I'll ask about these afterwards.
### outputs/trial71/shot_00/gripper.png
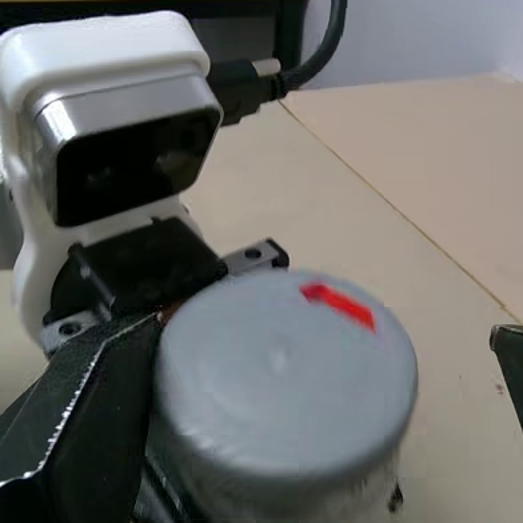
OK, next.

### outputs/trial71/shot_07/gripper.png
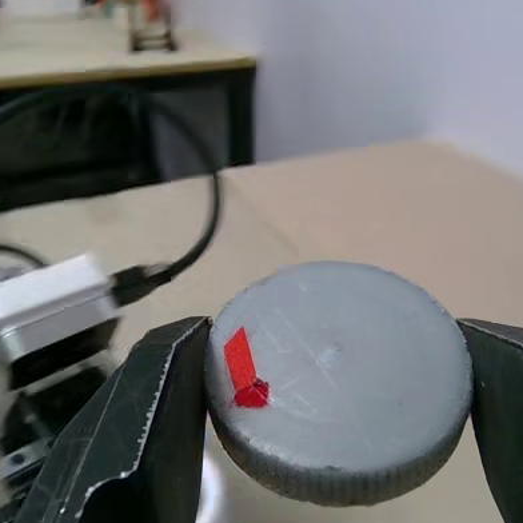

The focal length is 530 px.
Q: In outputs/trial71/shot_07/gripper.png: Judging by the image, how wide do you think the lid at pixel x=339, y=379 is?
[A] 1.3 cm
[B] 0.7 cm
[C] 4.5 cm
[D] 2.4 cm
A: C
